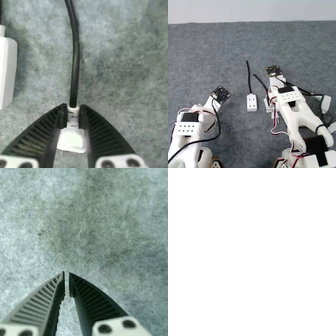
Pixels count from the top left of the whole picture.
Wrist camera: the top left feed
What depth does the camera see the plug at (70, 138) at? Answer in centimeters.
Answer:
13.1
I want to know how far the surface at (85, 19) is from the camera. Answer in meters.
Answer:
0.114
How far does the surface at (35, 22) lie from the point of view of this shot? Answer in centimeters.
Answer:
11.4
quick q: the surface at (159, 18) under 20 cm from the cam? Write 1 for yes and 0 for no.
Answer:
1
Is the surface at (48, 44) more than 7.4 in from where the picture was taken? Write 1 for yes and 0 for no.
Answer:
0
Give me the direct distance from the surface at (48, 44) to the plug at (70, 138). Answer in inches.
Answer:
3.1
